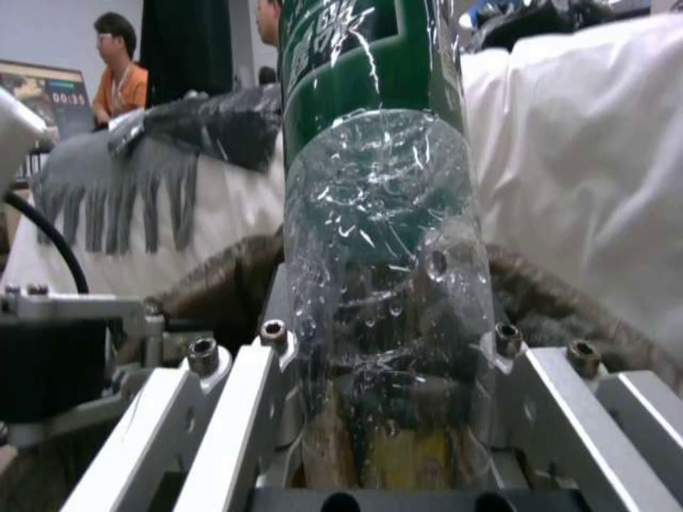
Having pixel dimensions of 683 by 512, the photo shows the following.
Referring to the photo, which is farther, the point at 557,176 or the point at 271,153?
the point at 271,153

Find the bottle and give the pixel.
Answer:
(383,249)

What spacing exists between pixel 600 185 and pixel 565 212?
0.094 ft

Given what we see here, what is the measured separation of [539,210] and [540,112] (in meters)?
0.065

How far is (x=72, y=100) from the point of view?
6.275ft

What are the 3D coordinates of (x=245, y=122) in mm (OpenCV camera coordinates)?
(-126, -129, 449)

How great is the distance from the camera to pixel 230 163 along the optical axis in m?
0.456

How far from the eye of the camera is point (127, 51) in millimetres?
2195

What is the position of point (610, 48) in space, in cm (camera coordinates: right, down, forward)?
(22.4, -13.1, 28.9)

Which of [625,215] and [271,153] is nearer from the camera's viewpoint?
[625,215]

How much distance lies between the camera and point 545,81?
30.4 centimetres

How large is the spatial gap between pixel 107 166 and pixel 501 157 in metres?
0.616

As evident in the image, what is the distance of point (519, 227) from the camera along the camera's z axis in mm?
313

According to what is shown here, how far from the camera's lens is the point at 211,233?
47.7 centimetres

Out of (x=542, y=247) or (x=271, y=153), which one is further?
(x=271, y=153)

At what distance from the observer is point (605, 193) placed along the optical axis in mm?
284

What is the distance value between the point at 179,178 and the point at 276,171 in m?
0.182

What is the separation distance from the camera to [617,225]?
11.08 inches
